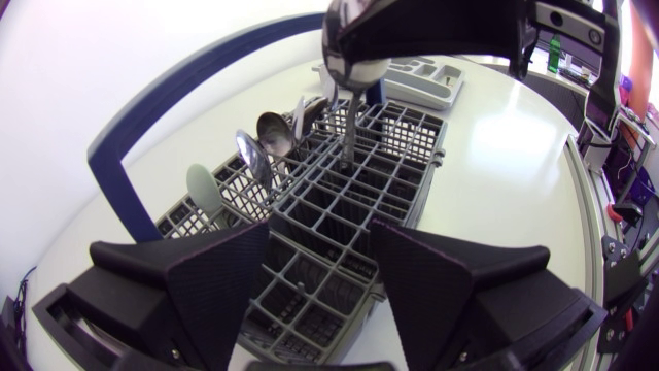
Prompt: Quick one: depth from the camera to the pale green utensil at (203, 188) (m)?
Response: 0.131 m

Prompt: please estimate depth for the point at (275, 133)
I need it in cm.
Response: 17.5 cm

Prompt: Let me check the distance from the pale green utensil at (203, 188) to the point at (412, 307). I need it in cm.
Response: 12.8 cm

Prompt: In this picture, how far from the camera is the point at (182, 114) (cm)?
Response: 55.8 cm

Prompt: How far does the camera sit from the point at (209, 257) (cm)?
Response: 5.4 cm

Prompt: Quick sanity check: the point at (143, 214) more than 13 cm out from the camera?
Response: Nope

